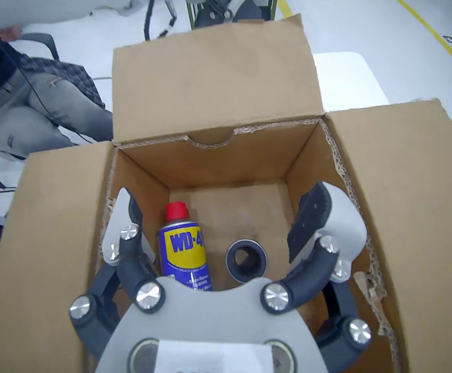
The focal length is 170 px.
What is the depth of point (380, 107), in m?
0.149
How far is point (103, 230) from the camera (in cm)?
16.0
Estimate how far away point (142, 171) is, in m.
0.236
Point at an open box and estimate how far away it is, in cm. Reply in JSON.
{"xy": [218, 166], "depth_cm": 24.3}
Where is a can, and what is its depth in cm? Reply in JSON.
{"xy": [183, 251], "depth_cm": 22.1}
